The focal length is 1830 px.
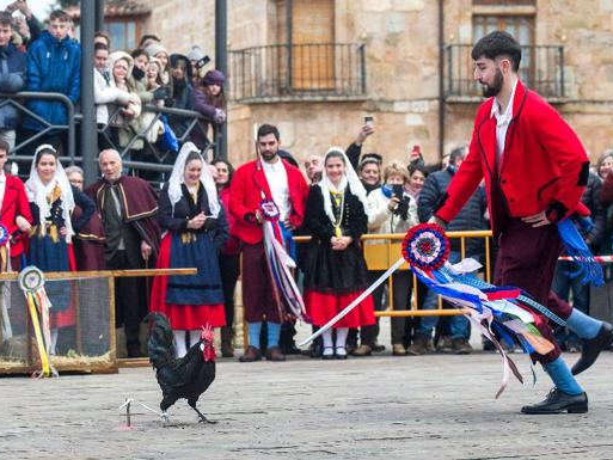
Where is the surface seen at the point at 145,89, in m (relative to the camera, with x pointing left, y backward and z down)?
(1.55, -17.65, -1.36)

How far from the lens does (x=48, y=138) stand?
55.1ft

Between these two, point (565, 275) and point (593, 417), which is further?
point (565, 275)

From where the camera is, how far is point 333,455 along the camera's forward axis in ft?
26.7

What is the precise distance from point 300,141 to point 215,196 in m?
23.1

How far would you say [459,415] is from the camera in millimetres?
10013

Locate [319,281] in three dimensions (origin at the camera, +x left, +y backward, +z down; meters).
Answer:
(-0.12, -16.22, 0.45)

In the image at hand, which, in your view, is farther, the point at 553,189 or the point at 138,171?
the point at 138,171

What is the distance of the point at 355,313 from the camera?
16258 mm

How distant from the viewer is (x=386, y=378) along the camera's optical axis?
13158mm

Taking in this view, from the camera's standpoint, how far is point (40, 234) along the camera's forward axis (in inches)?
592

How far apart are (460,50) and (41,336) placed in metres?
26.2

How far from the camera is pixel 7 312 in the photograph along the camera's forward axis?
14.0 m

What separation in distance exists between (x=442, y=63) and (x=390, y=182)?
73.6 feet

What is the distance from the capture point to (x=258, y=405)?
35.2ft

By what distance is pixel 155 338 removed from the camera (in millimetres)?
9888

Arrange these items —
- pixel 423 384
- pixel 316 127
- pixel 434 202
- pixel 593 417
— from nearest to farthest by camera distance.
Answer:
pixel 593 417, pixel 423 384, pixel 434 202, pixel 316 127

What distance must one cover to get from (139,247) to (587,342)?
6.34m

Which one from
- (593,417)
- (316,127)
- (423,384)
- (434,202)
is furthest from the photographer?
(316,127)

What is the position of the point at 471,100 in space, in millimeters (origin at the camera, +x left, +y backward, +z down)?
(-3505, -39054, -2743)

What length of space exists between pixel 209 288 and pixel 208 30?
86.0 ft

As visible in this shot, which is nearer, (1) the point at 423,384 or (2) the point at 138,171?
(1) the point at 423,384

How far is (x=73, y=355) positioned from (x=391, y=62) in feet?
84.9
